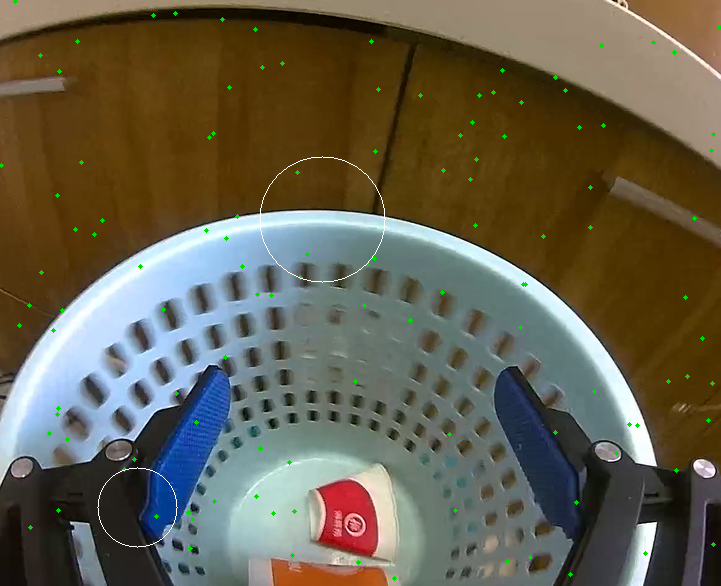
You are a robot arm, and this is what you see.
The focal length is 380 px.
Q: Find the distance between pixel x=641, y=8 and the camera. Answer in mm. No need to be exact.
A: 182 millimetres.
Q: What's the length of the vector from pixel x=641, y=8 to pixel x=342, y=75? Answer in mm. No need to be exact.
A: 269 millimetres.
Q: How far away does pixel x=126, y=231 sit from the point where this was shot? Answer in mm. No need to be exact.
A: 288 millimetres.
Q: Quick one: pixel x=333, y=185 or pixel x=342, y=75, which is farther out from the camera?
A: Pixel x=333, y=185.
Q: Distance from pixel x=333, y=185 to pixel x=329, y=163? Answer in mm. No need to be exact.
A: 15 millimetres.
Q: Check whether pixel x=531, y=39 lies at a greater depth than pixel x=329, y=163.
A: No.
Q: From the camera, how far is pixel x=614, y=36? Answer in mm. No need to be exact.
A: 129 millimetres.
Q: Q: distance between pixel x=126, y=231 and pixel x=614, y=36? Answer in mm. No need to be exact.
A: 381 millimetres.
